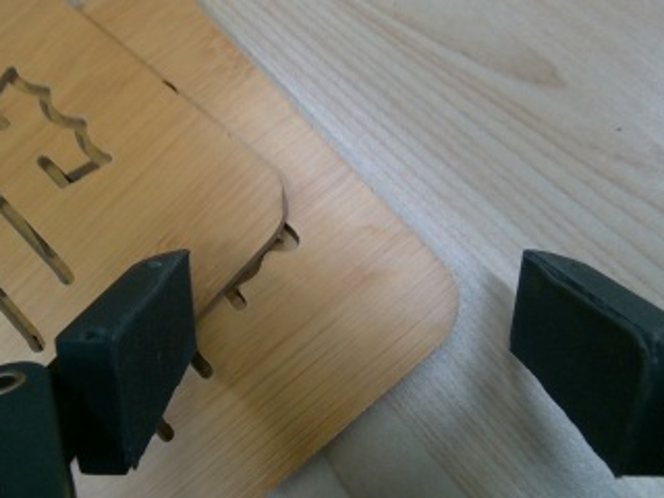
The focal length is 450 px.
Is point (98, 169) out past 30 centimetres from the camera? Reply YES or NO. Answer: NO
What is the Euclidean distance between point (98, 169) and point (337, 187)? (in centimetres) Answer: 6.3 centimetres
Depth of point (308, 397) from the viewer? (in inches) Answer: 3.9 inches
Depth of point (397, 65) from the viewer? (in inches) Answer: 5.1 inches
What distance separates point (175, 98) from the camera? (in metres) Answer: 0.121 metres
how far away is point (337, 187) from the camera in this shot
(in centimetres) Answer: 11.2 centimetres
